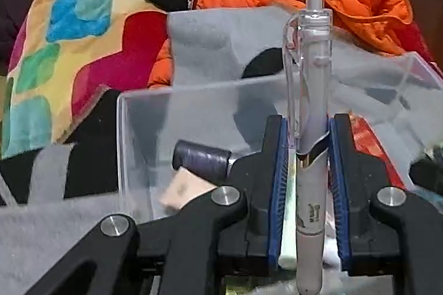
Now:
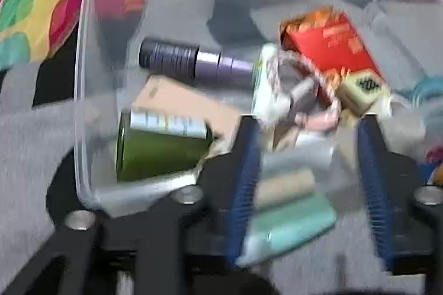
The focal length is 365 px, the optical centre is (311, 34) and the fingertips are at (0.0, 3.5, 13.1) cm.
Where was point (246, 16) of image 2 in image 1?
[271, 110]
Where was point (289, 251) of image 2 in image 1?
out of view
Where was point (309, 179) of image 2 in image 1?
[334, 280]
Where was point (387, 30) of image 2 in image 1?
[408, 126]
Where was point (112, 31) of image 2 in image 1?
[142, 124]
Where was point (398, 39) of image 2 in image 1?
[417, 135]
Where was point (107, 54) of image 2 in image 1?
[140, 152]
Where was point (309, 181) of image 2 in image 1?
[334, 283]
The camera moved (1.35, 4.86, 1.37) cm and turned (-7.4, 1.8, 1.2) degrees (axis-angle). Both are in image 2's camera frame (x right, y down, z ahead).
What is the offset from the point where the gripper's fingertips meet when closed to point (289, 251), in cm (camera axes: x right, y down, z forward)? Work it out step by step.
In image 1: out of view, so can't triangulate
Estimated depth: about 18.0 cm
Right of the camera: about -1.3 cm
Down from the camera: about 12.3 cm
Offset = (right, down, depth) - fingertips = (-1.3, 12.3, 18.0) - (0.0, 3.5, 13.1) = (-1.3, 8.8, 4.9) cm
Between the fingers? no
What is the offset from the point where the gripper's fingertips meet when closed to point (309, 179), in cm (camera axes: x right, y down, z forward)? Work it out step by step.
In image 1: (334, 280)
Lens distortion: too large to triangulate
Estimated depth: about 18.1 cm
Right of the camera: about -0.1 cm
Down from the camera: about 7.6 cm
Offset = (right, down, depth) - fingertips = (-0.1, 7.6, 18.1) - (0.0, 3.5, 13.1) = (-0.1, 4.1, 5.0) cm
Between the fingers? no
